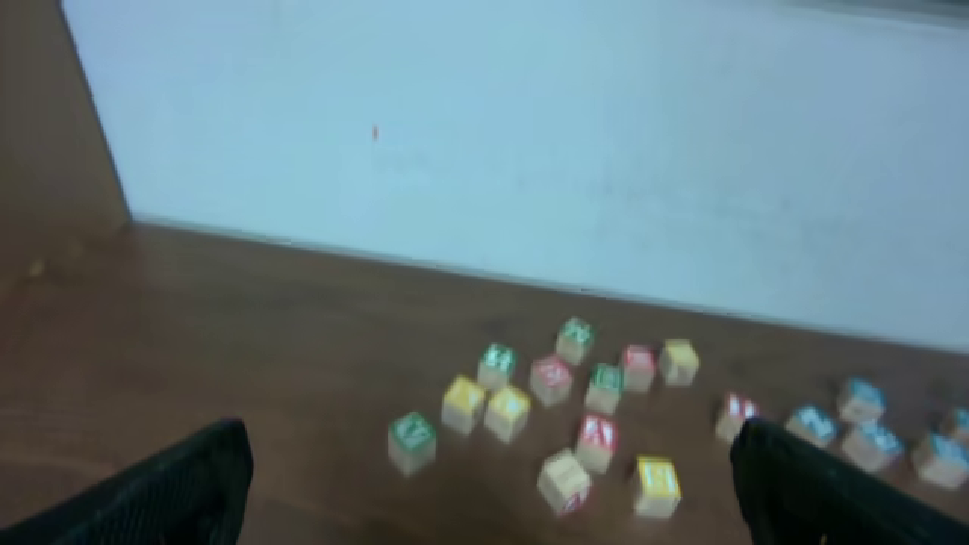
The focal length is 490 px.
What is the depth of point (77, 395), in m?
0.430
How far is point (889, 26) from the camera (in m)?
0.460
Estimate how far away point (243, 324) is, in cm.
52.8
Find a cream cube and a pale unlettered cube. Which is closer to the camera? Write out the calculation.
Cream cube: pixel (465, 395), depth: about 44.3 cm
Pale unlettered cube: pixel (657, 492), depth: about 38.5 cm
Compare the depths: 38.5 < 44.3
Answer: pale unlettered cube
